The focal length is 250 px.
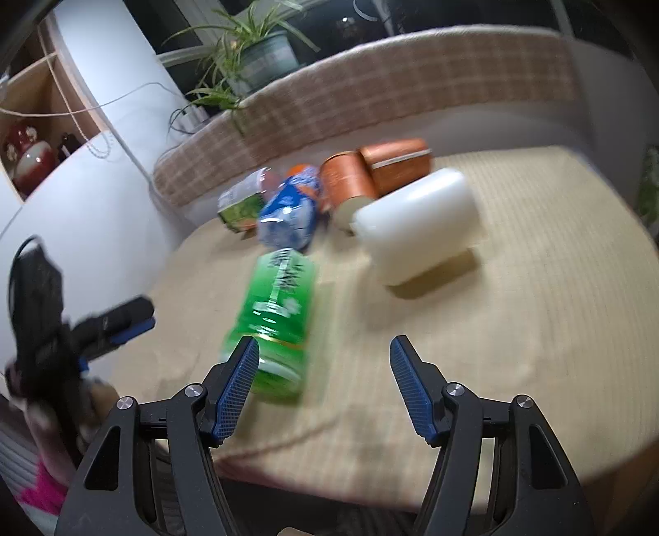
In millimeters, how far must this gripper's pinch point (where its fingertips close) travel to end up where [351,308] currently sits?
95

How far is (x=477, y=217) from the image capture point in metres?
0.164

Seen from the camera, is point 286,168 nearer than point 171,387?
No

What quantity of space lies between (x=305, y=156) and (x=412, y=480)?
0.469 meters

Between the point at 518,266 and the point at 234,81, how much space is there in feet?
1.558

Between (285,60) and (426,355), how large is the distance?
1.888 feet

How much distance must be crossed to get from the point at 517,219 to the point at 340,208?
0.621ft

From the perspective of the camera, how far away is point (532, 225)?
18.4 centimetres

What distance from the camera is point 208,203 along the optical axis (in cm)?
55.3

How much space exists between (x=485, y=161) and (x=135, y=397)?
0.605 meters

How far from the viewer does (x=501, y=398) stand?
119 millimetres

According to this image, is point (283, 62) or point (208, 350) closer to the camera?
point (208, 350)

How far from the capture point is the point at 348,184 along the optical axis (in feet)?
0.851

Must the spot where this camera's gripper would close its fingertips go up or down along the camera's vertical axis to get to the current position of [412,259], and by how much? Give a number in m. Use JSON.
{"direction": "up", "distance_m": 0.047}

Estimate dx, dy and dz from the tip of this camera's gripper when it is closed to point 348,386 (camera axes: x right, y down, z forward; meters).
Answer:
(0.017, 0.047, 0.046)

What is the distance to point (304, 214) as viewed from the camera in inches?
11.18

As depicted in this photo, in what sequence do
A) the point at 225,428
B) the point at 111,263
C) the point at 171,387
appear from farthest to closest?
the point at 111,263, the point at 171,387, the point at 225,428

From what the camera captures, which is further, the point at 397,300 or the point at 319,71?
the point at 319,71

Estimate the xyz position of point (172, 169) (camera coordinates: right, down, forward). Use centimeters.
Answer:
(-35.5, -24.5, 48.1)

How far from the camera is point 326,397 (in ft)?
0.577

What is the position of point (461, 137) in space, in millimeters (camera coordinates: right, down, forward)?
(222, -220, 324)

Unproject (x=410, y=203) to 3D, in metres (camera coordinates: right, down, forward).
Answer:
(0.063, -0.051, 0.174)

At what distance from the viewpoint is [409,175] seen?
279 millimetres

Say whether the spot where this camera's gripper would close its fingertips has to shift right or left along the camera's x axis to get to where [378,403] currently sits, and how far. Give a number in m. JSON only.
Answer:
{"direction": "right", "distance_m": 0.036}

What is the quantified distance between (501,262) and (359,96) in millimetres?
310

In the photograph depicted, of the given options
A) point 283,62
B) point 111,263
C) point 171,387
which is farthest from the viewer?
point 111,263

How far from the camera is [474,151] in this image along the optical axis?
0.333 meters
